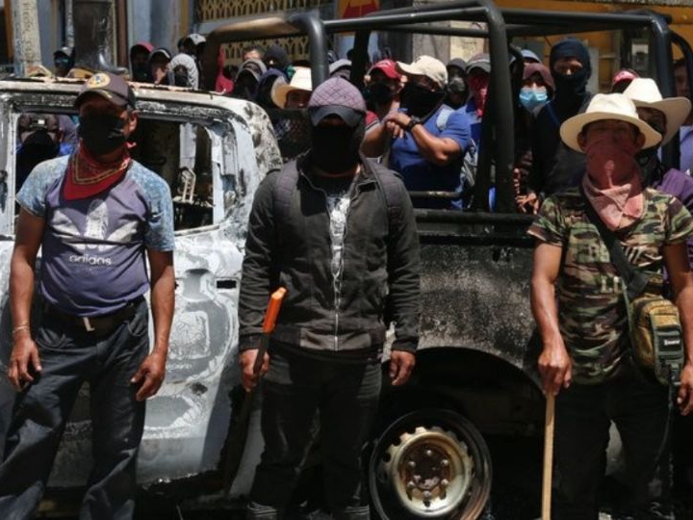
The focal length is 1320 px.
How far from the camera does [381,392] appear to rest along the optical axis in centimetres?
572

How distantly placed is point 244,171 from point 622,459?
2.08 m

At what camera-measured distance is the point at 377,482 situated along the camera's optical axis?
5.74 metres

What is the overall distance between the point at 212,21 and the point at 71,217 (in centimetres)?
1296

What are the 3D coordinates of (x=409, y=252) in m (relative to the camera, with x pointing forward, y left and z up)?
(5.09, -0.24, 0.03)

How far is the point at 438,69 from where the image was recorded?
6.73 metres

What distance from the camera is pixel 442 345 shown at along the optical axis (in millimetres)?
5633

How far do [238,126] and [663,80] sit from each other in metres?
1.94

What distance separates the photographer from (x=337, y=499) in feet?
16.9

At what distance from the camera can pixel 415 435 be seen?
18.9 feet

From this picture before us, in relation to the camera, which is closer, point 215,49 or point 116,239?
point 116,239

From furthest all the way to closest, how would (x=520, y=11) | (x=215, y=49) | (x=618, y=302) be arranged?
(x=215, y=49) → (x=520, y=11) → (x=618, y=302)

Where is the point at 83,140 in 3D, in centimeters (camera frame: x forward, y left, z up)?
(492, 98, 45)

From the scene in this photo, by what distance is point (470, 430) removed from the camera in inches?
229

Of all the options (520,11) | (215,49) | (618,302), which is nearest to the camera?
(618,302)

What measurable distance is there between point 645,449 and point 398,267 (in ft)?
3.81

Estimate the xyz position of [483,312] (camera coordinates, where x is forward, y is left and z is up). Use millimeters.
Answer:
(5657, -588, -225)

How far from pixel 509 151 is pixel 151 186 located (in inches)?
61.3

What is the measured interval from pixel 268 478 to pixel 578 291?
139 cm

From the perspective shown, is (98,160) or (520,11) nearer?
(98,160)

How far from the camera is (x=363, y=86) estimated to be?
278 inches

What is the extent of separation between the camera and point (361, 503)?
520 centimetres

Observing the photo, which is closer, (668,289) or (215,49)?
(668,289)
